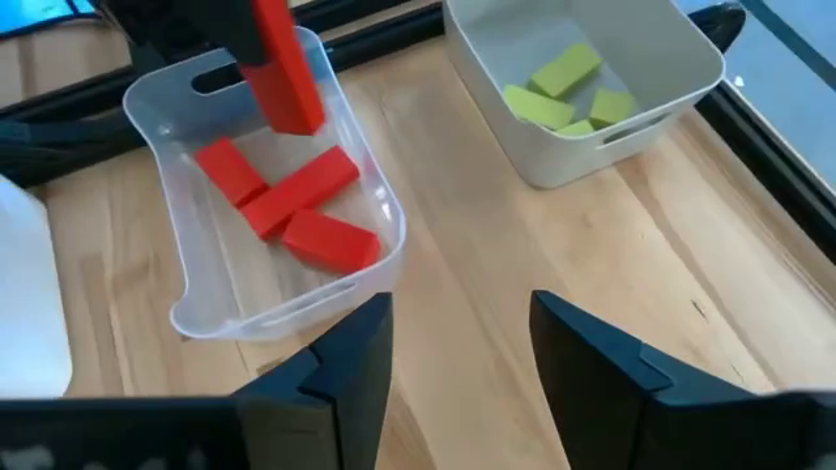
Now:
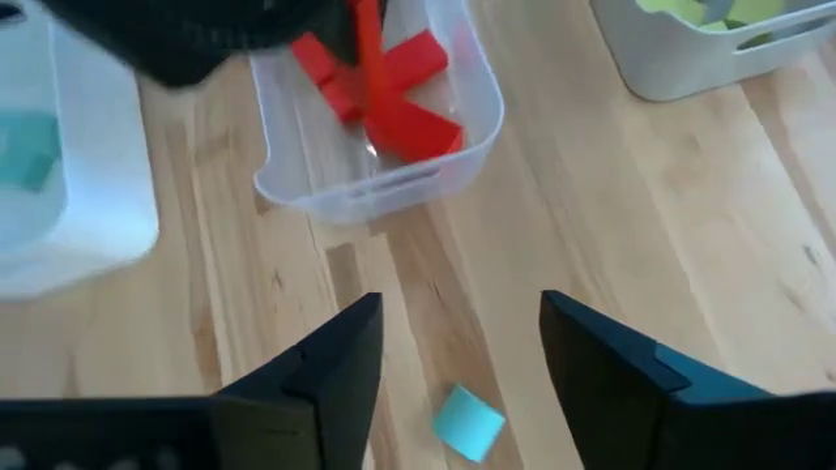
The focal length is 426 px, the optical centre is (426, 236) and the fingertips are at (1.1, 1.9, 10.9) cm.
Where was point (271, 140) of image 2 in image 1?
[189, 272]
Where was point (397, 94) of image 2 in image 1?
[313, 208]
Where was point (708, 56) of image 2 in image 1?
[577, 153]
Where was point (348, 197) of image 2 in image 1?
[272, 318]
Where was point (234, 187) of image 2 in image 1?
[156, 315]
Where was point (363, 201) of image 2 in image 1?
[290, 318]
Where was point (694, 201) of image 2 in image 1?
[595, 274]
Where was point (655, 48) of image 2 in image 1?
[534, 149]
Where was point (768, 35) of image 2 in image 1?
[622, 132]
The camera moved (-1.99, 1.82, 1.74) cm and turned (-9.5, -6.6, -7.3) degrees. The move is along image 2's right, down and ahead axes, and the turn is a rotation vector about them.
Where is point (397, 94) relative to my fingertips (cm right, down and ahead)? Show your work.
Match in image 1: (313, 208)
Lens distortion: small
With the camera's turn undone = (313, 208) rotated by (9.5, 6.6, 7.3) degrees = (371, 126)
Parallax in y = 126 - 94 = 32 px
Pixels from centre = 126 - 236 = -110 px
Depth = (focal length × move down - pixels from centre × move ahead) / parallax = (426 × 1.82 - (-110) × 1.74) / 32 = (775.32 - (-191.4)) / 32 = 966.72 / 32 = 30.2 cm
Right of the camera = (x - centre x) × depth / focal length = (397 - 426) × 30.2 / 426 = -2.1 cm
Down from the camera = (y - centre y) × depth / focal length = (94 - 236) × 30.2 / 426 = -10.1 cm
From the fingertips = (right, down, depth) - fingertips = (-2.1, -10.1, 30.2) - (1.1, 1.9, 10.9) = (-3.2, -12.0, 19.3) cm
Between the fingers? no
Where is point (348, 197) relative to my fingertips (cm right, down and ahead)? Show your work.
Match in image 1: (272, 318)
Lens distortion: small
With the camera's turn undone = (272, 318) rotated by (9.5, 6.6, 7.3) degrees = (323, 229)
Parallax in y = 229 - 197 = 32 px
Pixels from centre = 229 - 236 = -7 px
Depth = (focal length × move down - pixels from centre × move ahead) / parallax = (426 × 1.82 - (-7) × 1.74) / 32 = (775.32 - (-12.18)) / 32 = 787.5 / 32 = 24.6 cm
Right of the camera = (x - centre x) × depth / focal length = (348 - 426) × 24.6 / 426 = -4.5 cm
Down from the camera = (y - centre y) × depth / focal length = (197 - 236) × 24.6 / 426 = -2.3 cm
From the fingertips = (right, down, depth) - fingertips = (-4.5, -2.3, 24.6) - (1.1, 1.9, 10.9) = (-5.6, -4.2, 13.7) cm
Between the fingers? no
